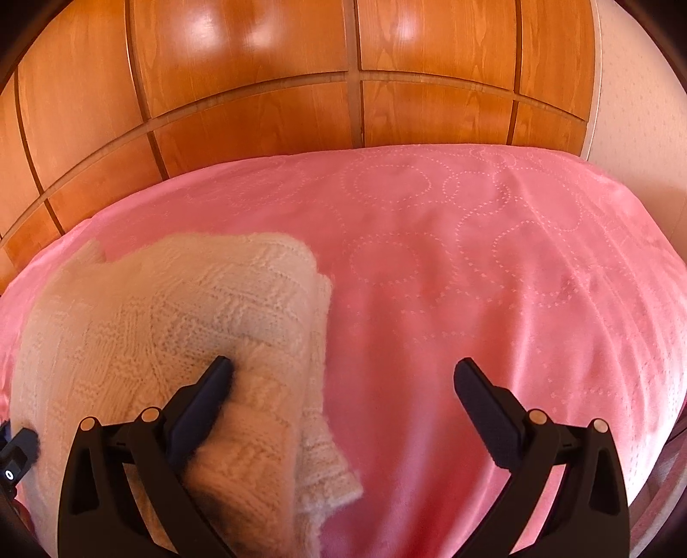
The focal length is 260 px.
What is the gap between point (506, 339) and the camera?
154 mm

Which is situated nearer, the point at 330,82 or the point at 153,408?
the point at 153,408

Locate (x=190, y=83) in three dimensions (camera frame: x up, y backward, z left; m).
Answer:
(0.378, -0.324, 0.281)

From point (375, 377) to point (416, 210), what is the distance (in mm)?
188

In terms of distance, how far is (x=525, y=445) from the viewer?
0.055 meters

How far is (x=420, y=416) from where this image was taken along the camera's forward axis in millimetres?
130

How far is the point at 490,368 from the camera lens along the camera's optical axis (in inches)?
5.60

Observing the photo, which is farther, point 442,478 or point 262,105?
point 262,105

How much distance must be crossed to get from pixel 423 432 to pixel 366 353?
0.061 m

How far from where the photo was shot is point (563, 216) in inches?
9.58

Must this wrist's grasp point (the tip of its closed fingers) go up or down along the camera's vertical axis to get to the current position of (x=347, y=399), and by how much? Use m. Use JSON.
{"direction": "down", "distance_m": 0.028}

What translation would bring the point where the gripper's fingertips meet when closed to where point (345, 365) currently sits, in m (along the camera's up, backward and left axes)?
(-0.011, -0.028, -0.001)

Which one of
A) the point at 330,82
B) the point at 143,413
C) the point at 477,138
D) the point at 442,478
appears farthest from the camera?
the point at 477,138

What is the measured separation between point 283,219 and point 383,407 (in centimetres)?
22.6

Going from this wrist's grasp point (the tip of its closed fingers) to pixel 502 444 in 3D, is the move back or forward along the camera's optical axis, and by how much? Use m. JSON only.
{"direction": "back", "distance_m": 0.066}

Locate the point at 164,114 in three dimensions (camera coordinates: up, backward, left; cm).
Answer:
(33.3, -34.5, 34.4)

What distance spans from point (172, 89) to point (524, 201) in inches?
24.07

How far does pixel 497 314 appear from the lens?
6.63 inches

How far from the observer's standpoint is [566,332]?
15.1 centimetres

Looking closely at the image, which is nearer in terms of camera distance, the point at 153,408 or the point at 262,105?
the point at 153,408

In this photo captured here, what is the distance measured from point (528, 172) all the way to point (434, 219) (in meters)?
0.251

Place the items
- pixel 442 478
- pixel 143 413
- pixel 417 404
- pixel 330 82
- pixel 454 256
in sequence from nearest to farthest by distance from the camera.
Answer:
pixel 143 413 < pixel 442 478 < pixel 417 404 < pixel 454 256 < pixel 330 82

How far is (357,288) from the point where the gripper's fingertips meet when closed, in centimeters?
7.9

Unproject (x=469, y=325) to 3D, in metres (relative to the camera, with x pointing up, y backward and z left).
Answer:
(-0.026, -0.167, -0.088)

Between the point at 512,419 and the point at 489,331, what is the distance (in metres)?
0.109

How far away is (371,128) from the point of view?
475 millimetres

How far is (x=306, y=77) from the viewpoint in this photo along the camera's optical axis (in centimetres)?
38.0
